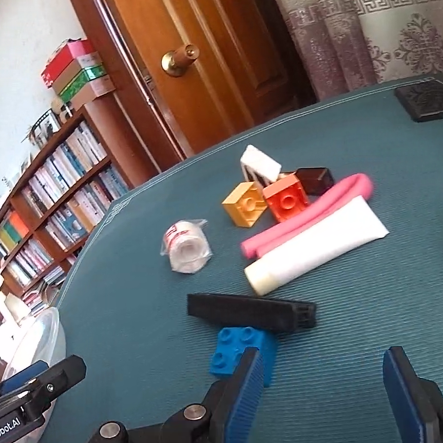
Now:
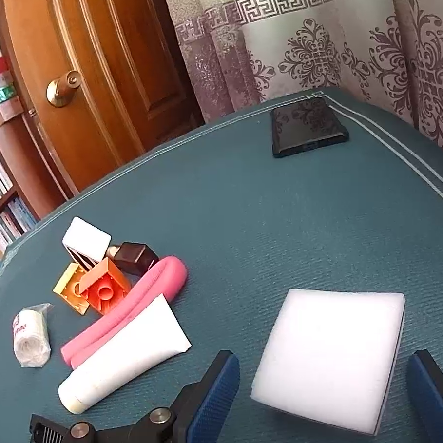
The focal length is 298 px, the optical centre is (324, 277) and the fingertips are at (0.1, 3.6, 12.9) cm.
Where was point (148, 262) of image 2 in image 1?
[328, 183]
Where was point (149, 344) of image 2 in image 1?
[351, 231]
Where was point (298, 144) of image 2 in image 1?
[434, 113]
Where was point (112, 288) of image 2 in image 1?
[295, 198]
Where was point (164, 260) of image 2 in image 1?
[354, 176]
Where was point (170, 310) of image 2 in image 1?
[368, 207]
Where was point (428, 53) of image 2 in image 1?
out of view
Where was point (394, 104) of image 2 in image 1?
out of view
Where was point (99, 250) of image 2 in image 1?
[273, 174]
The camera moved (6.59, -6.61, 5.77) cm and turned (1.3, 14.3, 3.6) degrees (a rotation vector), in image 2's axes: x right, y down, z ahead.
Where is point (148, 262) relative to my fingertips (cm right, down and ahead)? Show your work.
In image 1: (328, 183)
Lens distortion: too large to triangulate
Depth by eye ≈ 19.6 cm
Right of the camera ≈ -13.2 cm
Down from the camera ≈ -1.1 cm
From the fingertips = (right, down, depth) - fingertips = (-13.2, -1.1, 19.6) - (0.1, 3.6, 12.9) = (-13.3, -4.7, 6.7) cm
Would closing now pinch that exact spot? no
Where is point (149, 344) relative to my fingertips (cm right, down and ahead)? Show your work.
In image 1: (351, 231)
Lens distortion: too large to triangulate
Depth by eye ≈ 14.6 cm
Right of the camera ≈ -10.0 cm
Down from the camera ≈ 3.8 cm
From the fingertips = (right, down, depth) - fingertips = (-10.0, 3.8, 14.6) - (0.1, 3.6, 12.9) = (-10.1, 0.2, 1.7) cm
Would closing now pinch that exact spot? no
